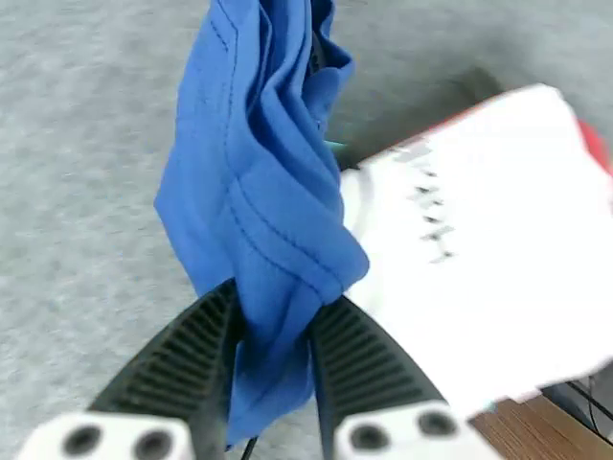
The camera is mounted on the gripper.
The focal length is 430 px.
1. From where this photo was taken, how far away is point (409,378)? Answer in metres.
Point (409,378) sits about 0.090 m away.
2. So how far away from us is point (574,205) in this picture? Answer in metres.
That's 0.189 m.
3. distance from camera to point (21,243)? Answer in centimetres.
That's 29.2 cm.
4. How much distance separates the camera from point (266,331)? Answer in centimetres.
It's about 12.1 cm away.
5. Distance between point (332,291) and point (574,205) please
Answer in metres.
That's roughly 0.133 m.
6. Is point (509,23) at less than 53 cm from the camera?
yes
